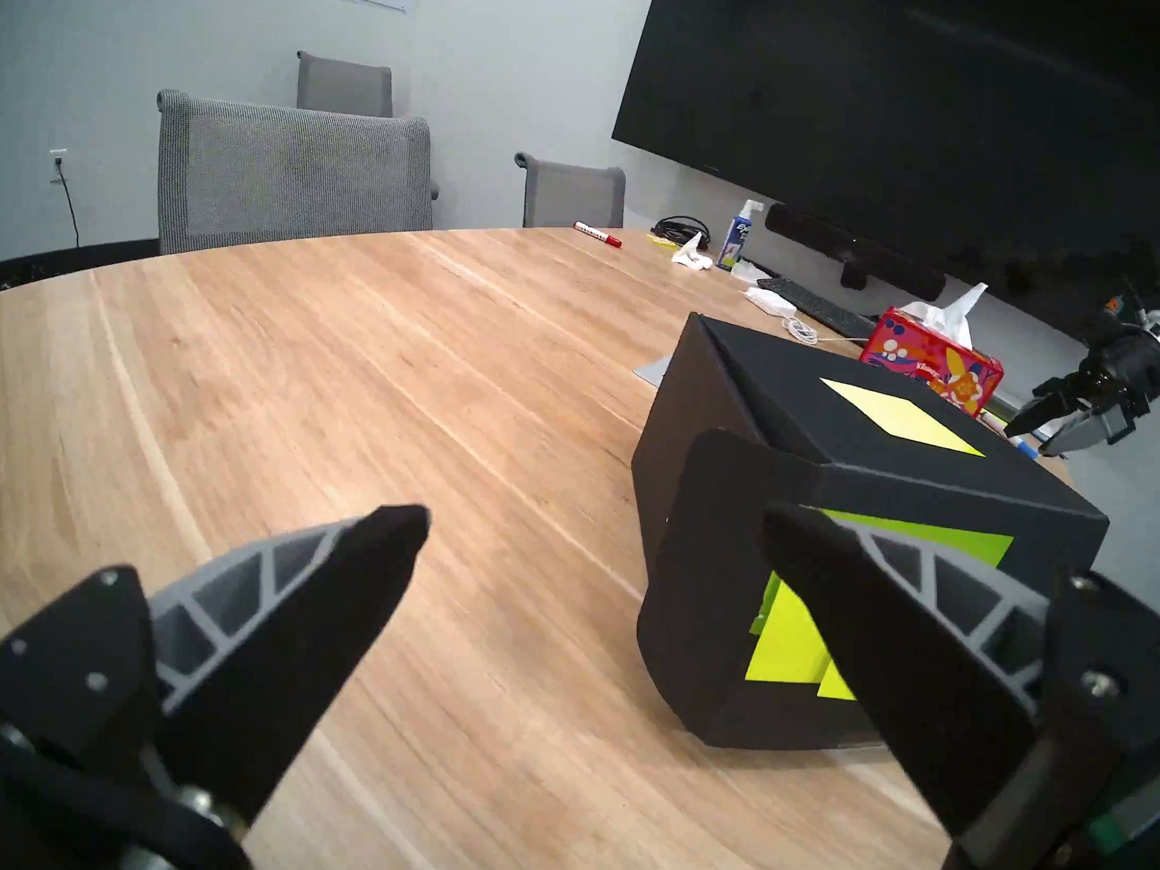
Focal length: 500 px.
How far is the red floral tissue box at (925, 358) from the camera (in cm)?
86.1
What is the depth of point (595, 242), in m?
1.161
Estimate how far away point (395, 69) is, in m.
2.206
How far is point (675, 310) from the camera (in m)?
0.898
